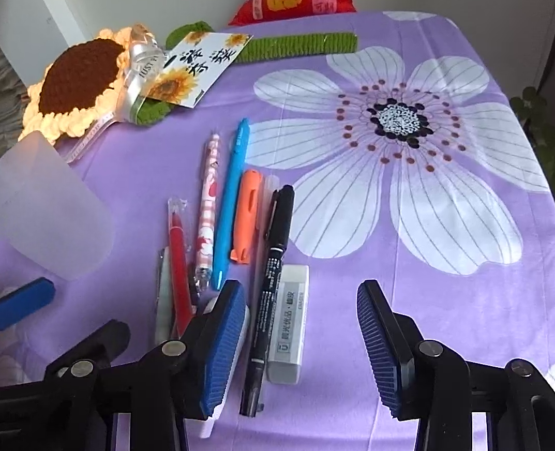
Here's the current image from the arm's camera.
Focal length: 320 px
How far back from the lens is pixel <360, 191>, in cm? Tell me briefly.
Pixel <360, 191> appears at a camera distance of 20.3 cm.
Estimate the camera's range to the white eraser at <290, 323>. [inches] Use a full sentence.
The distance between the lens and the white eraser at <290, 323> is 6.3 in.
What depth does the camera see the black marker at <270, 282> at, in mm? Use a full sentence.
The z-distance from the camera to the black marker at <270, 282> is 167 mm.
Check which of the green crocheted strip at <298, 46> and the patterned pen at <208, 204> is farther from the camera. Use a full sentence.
Comparing how far the green crocheted strip at <298, 46> and the patterned pen at <208, 204> are from the camera, the farther is the green crocheted strip.
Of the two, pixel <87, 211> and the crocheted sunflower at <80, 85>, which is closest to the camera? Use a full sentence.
The nearer to the camera, of pixel <87, 211> and the crocheted sunflower at <80, 85>, is pixel <87, 211>.
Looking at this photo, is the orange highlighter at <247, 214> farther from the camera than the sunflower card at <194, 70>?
no
